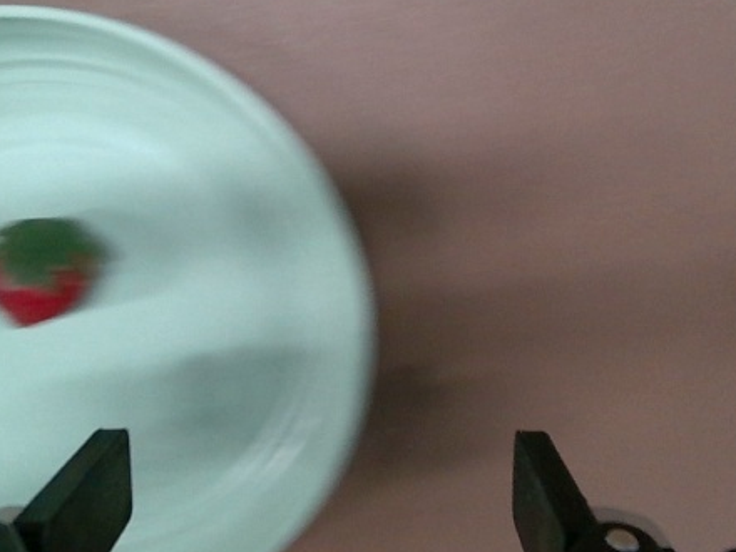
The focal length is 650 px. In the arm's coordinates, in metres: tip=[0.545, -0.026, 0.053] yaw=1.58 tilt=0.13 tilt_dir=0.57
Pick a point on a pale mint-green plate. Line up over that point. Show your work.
Pale mint-green plate: pixel (219, 343)
Going straight down, the gripper lands at: (323, 371)
Offset right in the picture ≈ -0.035 m
Offset up in the picture ≈ 0.003 m
Picture right, in the arm's axes = (cos(yaw), sin(yaw)) = (cos(1.58), sin(1.58)) = (-0.009, 1.000)
Picture up, in the arm's axes = (-sin(yaw), cos(yaw)) = (-1.000, -0.009)
Move = offset right · picture right + offset up · picture up = -0.035 · (-0.009, 1.000) + 0.003 · (-1.000, -0.009) = (-0.003, -0.035) m
Target = tip + move = (0.545, -0.026) + (-0.003, -0.035) = (0.542, -0.061) m
Length of the move = √((-0.003)² + (-0.035)²) = 0.035 m
Lined up already (within 0.02 m)? 0.035 ≥ 0.02, so no
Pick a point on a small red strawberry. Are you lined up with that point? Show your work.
Small red strawberry: pixel (42, 266)
Going straight down, the gripper lands at: (323, 371)
Offset right in the picture ≈ -0.080 m
Offset up in the picture ≈ 0.039 m
Picture right, in the arm's axes = (cos(yaw), sin(yaw)) = (cos(1.58), sin(1.58)) = (-0.009, 1.000)
Picture up, in the arm's axes = (-sin(yaw), cos(yaw)) = (-1.000, -0.009)
Move = offset right · picture right + offset up · picture up = -0.080 · (-0.009, 1.000) + 0.039 · (-1.000, -0.009) = (-0.038, -0.080) m
Target = tip + move = (0.545, -0.026) + (-0.038, -0.080) = (0.507, -0.106) m
Length of the move = √((-0.038)² + (-0.080)²) = 0.089 m
Lined up (within 0.02 m)? 0.089 ≥ 0.02, so no
